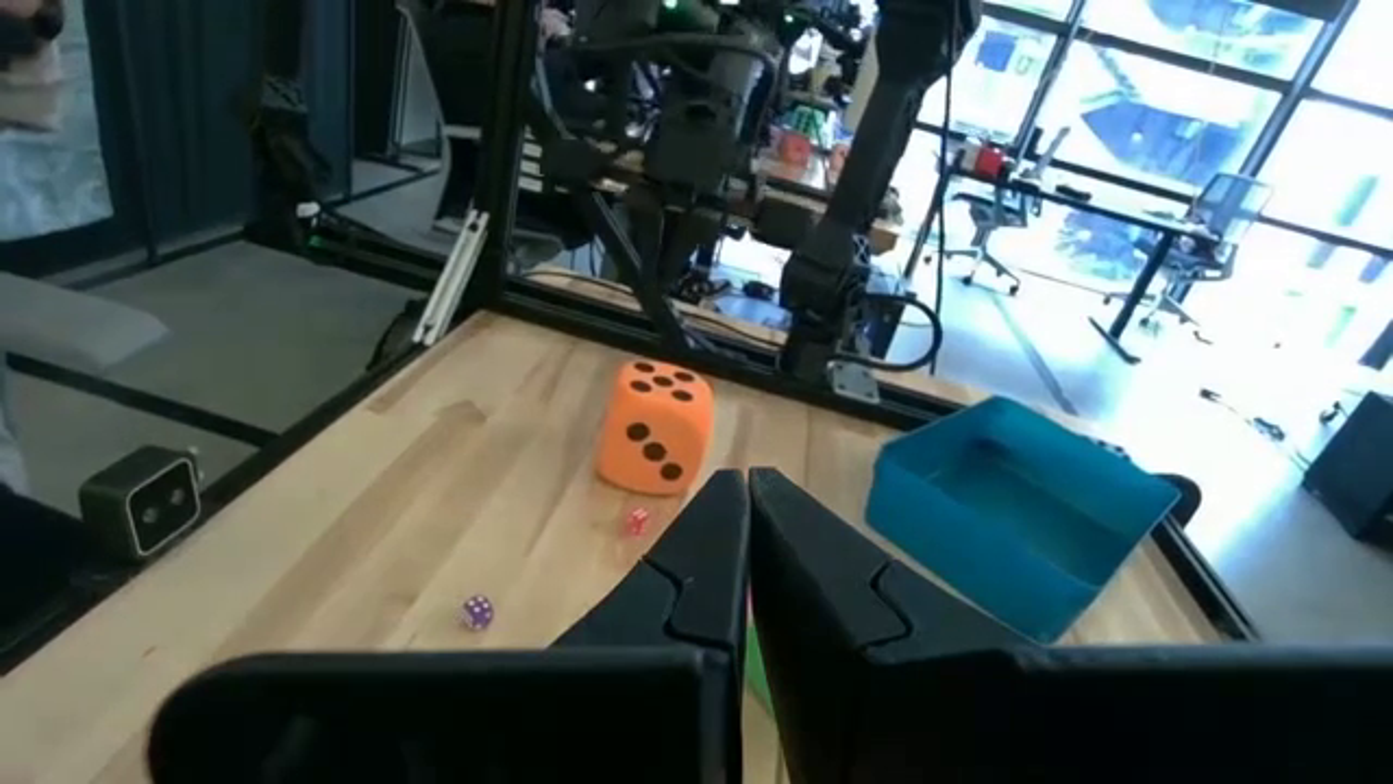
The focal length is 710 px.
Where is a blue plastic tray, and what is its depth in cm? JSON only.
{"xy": [1024, 510], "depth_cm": 67.7}
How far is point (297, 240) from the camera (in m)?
0.792
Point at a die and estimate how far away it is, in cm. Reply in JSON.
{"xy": [660, 417], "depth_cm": 52.4}
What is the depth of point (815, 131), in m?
1.834
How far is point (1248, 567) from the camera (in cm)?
240.8
